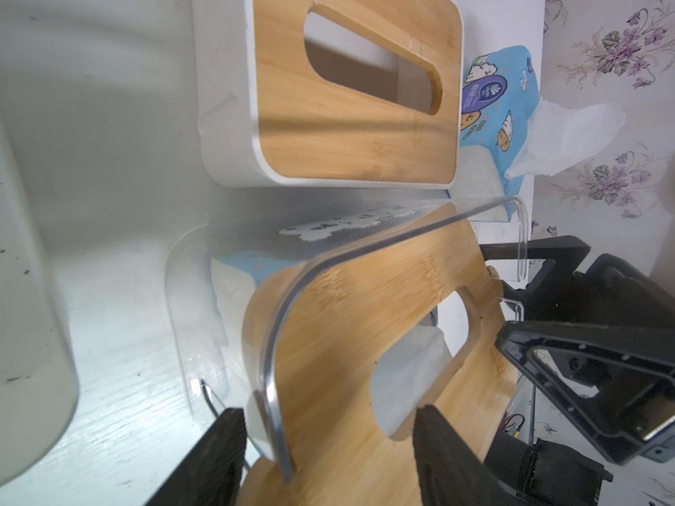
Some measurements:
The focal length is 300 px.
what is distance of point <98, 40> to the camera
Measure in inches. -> 4.9
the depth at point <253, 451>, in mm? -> 127
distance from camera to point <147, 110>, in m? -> 0.139
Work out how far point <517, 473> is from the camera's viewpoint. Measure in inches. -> 17.0
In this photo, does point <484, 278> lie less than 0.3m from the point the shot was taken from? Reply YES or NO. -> YES
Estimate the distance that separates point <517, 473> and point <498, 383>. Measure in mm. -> 372
